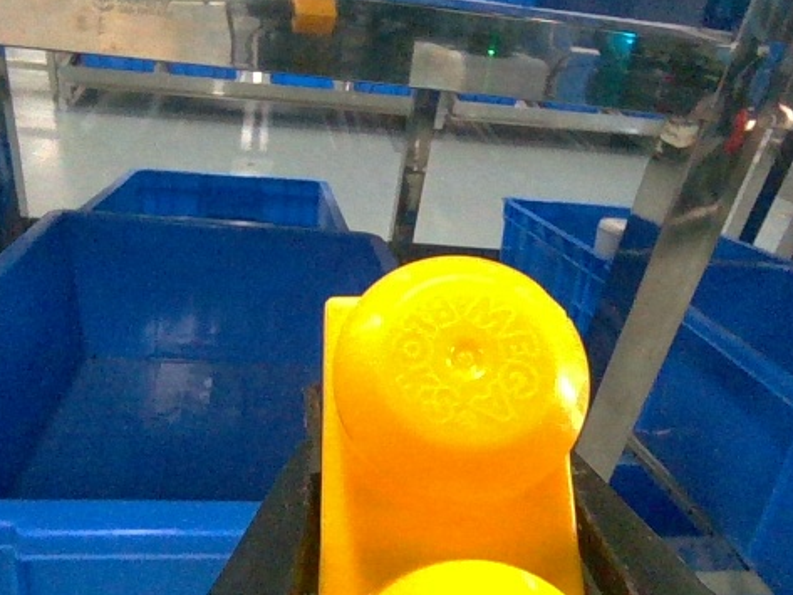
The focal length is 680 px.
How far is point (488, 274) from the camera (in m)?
0.07
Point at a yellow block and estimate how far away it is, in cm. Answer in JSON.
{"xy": [456, 367], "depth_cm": 6.7}
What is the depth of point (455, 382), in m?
0.07
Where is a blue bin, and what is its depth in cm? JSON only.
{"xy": [46, 476], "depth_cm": 57.4}
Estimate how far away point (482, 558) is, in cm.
7.3
